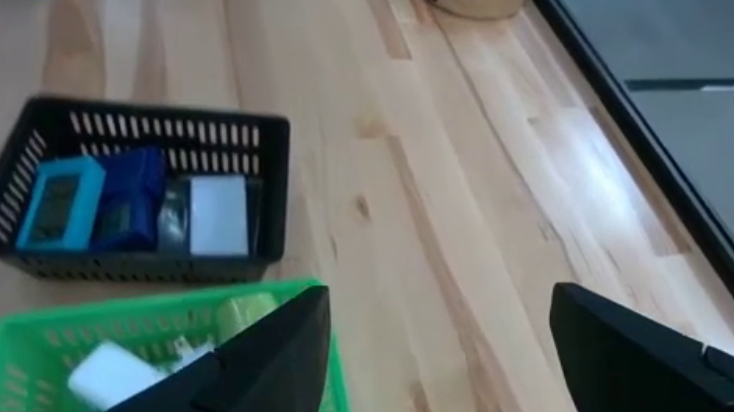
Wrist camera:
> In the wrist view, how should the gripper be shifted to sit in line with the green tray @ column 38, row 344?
left 7.4 inches / down 3.3 inches
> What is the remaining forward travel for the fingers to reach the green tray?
4.4 inches
